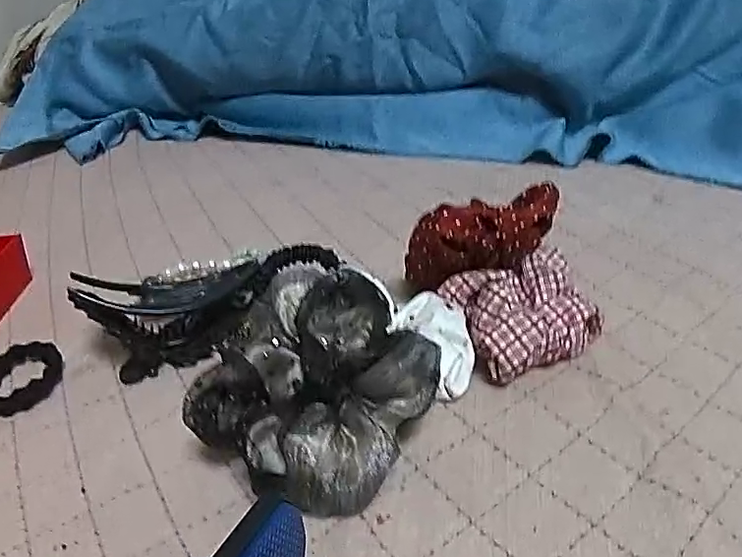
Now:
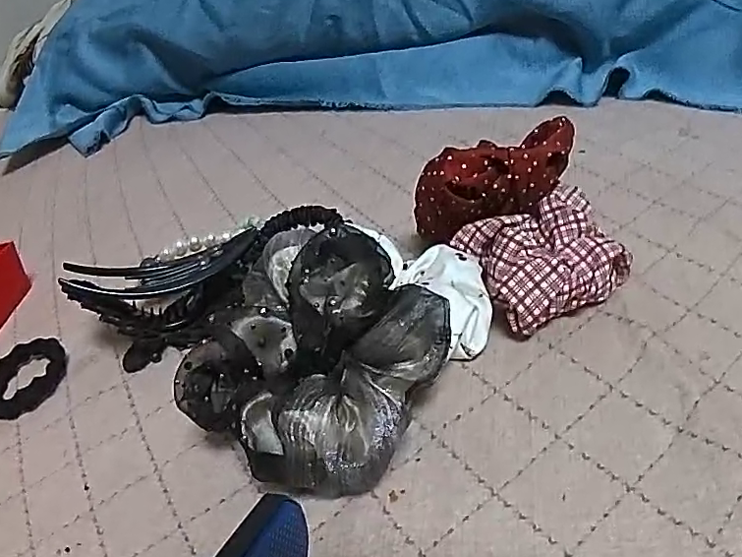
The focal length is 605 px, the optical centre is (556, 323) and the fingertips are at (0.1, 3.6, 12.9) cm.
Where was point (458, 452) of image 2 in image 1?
[439, 483]
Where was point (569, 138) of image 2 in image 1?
[554, 203]
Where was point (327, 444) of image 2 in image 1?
[325, 468]
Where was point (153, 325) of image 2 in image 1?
[152, 341]
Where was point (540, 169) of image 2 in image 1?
[526, 230]
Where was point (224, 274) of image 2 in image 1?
[225, 300]
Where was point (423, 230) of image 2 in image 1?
[411, 277]
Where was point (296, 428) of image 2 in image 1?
[298, 451]
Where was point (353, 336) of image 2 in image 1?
[355, 373]
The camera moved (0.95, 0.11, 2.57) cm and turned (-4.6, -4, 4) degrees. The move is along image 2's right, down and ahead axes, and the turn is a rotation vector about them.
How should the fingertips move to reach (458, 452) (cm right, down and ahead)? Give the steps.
Match in image 1: (439, 483)
Lens distortion: small
Without the rotation = (439, 483) rotated by (4.6, 4, -4) degrees = (493, 437)
Parallax in x = 493 - 458 = 35 px
Pixels from centre = 493 - 556 = -63 px
Depth = (focal length * move right - pixels from centre * move ahead) / parallax = (605 * 0.95 - (-63) * 2.57) / 35 = (574.75 - (-161.91)) / 35 = 736.66 / 35 = 21.0 cm
Right of the camera = (x - centre x) * depth / focal length = (458 - 556) * 21.0 / 605 = -3.4 cm
Down from the camera = (y - centre y) * depth / focal length = (452 - 323) * 21.0 / 605 = 4.5 cm
From the fingertips = (right, down, depth) - fingertips = (-3.4, 4.5, 21.0) - (0.1, 3.6, 12.9) = (-3.5, 0.9, 8.1) cm
Would the fingertips close on that exact spot? no
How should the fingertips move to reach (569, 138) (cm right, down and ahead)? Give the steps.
Match in image 1: (554, 203)
Lens distortion: small
Without the rotation = (554, 203) rotated by (4.6, 4, -4) degrees = (586, 150)
Parallax in x = 586 - 569 = 17 px
Pixels from centre = 586 - 556 = 30 px
Depth = (focal length * move right - pixels from centre * move ahead) / parallax = (605 * 0.95 - 30 * 2.57) / 17 = (574.75 - 77.1) / 17 = 497.65 / 17 = 29.3 cm
Right of the camera: about 0.6 cm
Down from the camera: about -9.3 cm
From the fingertips = (right, down, depth) - fingertips = (0.6, -9.3, 29.3) - (0.1, 3.6, 12.9) = (0.5, -12.9, 16.4) cm
Would the fingertips close on that exact spot? no
